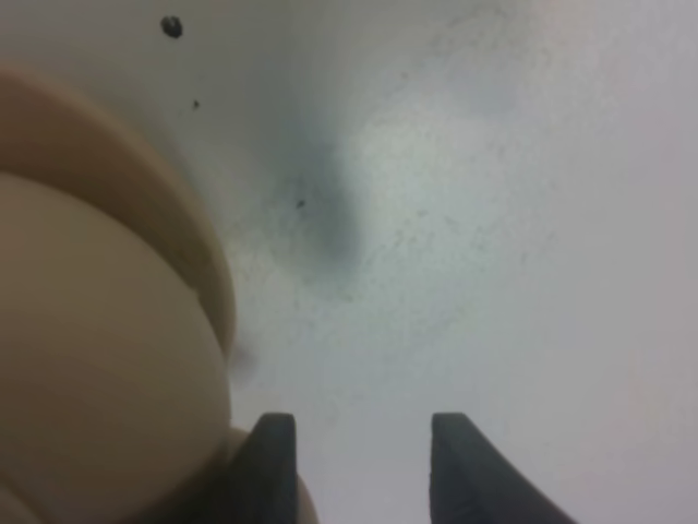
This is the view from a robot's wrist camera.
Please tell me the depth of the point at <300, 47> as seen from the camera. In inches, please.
5.0 inches
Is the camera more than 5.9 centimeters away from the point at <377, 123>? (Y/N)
Y
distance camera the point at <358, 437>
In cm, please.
19.4 centimeters
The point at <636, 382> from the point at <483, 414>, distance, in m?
0.049 meters
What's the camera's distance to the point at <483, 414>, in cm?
19.9 centimeters
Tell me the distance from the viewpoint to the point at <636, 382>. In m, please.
0.206 meters
